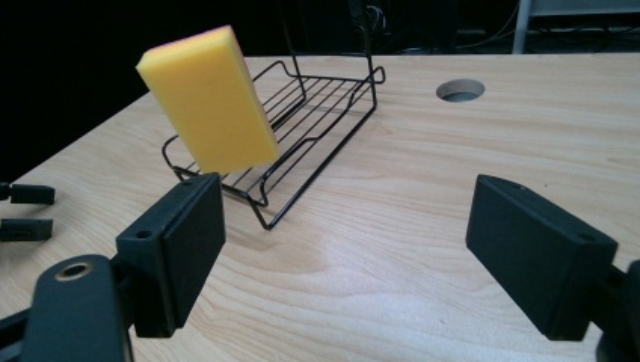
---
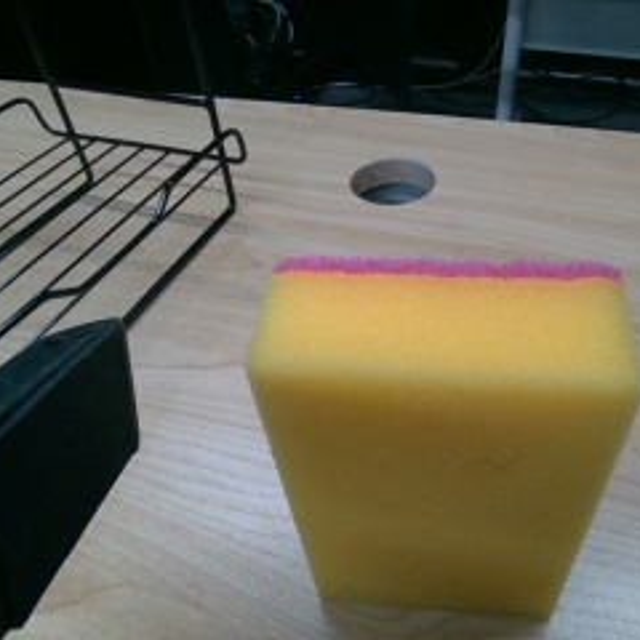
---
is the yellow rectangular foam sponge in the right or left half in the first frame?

left

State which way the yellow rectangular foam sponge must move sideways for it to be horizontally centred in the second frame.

left

